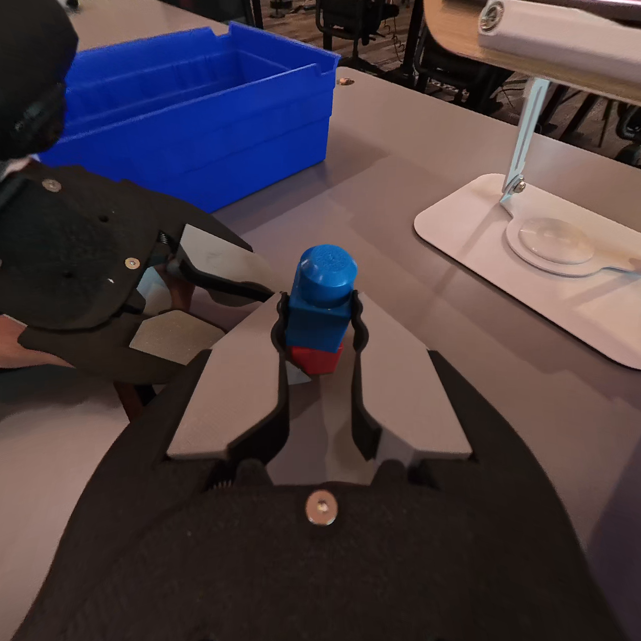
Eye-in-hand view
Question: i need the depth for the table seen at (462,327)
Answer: Around 21.8 centimeters

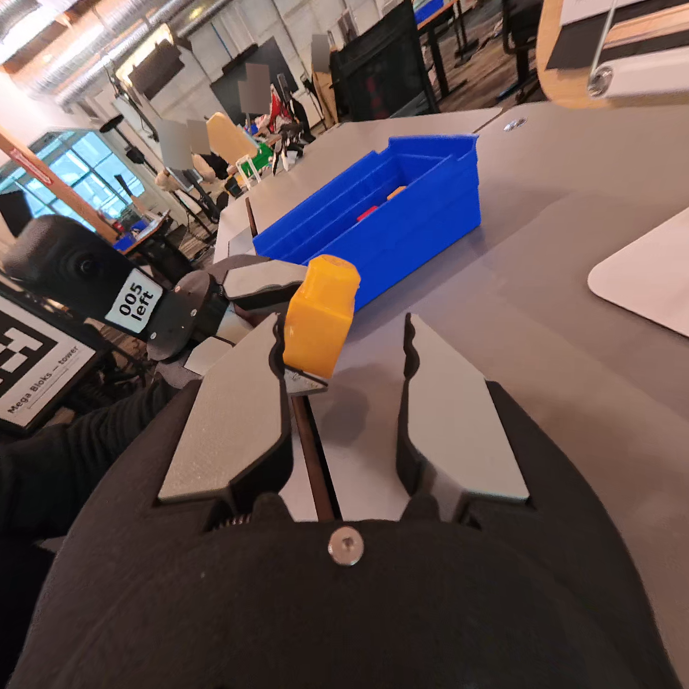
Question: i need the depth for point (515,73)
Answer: Around 290.5 centimeters

